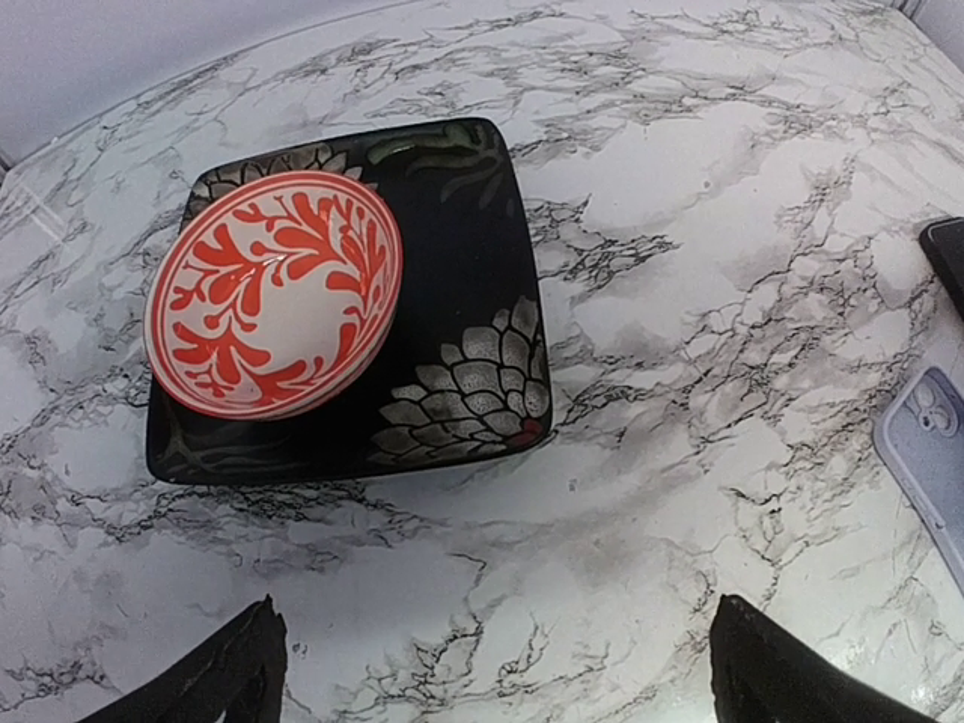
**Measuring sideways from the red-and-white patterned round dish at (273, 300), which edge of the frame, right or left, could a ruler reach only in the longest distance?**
right

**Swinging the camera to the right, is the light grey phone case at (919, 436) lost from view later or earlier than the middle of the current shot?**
later

